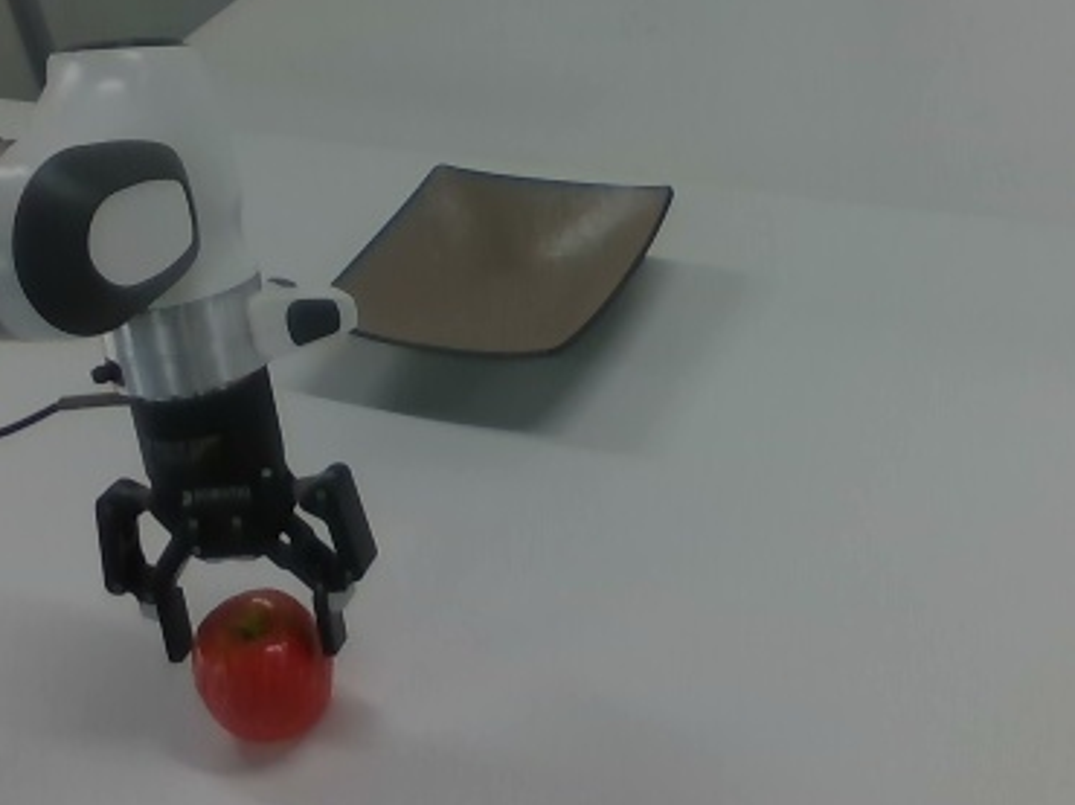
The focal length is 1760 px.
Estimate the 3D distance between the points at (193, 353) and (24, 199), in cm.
14.1
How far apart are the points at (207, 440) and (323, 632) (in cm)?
13.0
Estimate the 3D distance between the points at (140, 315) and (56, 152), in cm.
11.3
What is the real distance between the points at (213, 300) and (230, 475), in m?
0.095
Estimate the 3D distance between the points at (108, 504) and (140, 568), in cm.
4.9
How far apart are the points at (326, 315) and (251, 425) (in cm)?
7.0
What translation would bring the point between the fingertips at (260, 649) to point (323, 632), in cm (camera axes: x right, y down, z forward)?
3.8, -1.5, -2.7
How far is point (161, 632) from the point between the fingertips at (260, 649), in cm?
5.7
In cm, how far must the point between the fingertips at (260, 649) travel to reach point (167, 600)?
5.8
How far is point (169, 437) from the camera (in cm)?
91.1
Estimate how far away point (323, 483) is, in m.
0.928
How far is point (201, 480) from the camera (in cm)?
91.4
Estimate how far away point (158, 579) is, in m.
0.969
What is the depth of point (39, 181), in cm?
78.9
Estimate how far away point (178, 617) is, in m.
0.987
